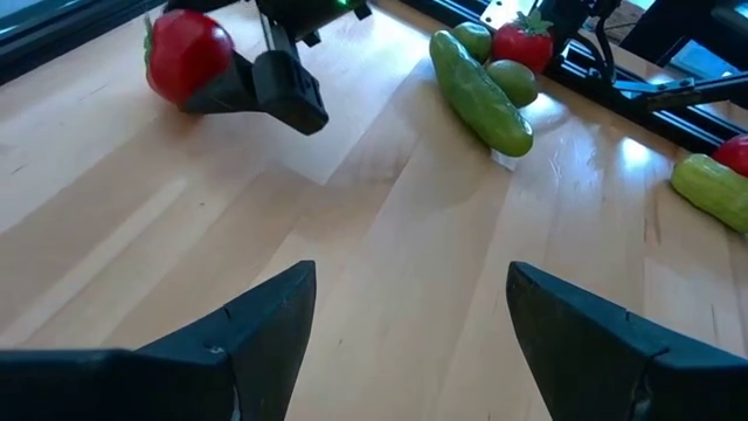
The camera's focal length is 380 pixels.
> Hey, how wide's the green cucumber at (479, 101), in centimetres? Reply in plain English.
A grasp on the green cucumber at (479, 101) requires a jaw opening of about 4.4 centimetres.
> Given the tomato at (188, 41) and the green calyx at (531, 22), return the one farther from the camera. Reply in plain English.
Between the tomato at (188, 41) and the green calyx at (531, 22), the object deeper in the scene is the green calyx.
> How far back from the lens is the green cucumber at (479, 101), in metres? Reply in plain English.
The green cucumber at (479, 101) sits 0.363 metres from the camera.
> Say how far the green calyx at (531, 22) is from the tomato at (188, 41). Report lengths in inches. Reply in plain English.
The estimated distance from the tomato at (188, 41) to the green calyx at (531, 22) is 14.0 inches.
